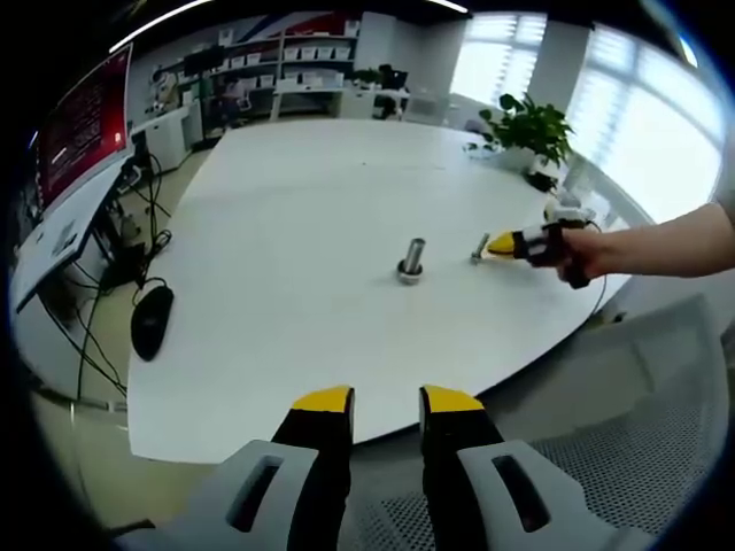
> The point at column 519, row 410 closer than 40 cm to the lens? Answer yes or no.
Yes.
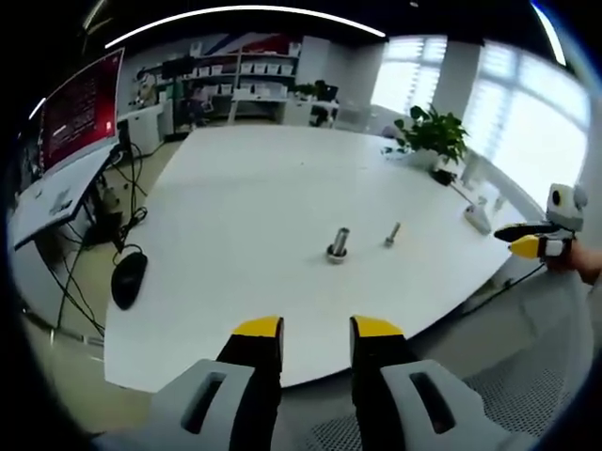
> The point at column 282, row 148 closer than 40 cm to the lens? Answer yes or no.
No.
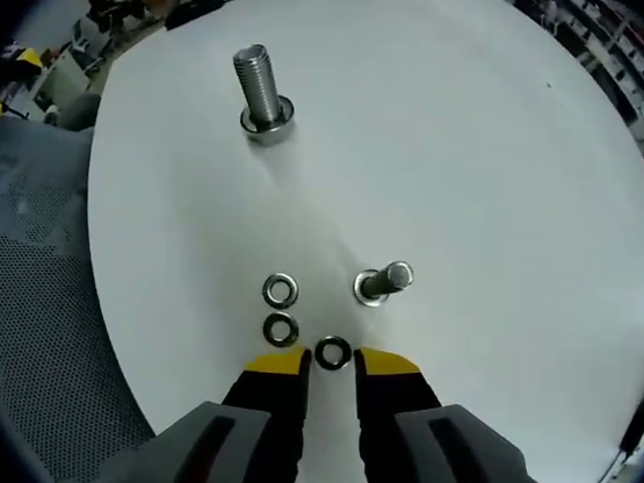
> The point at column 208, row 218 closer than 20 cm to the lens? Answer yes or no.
Yes.
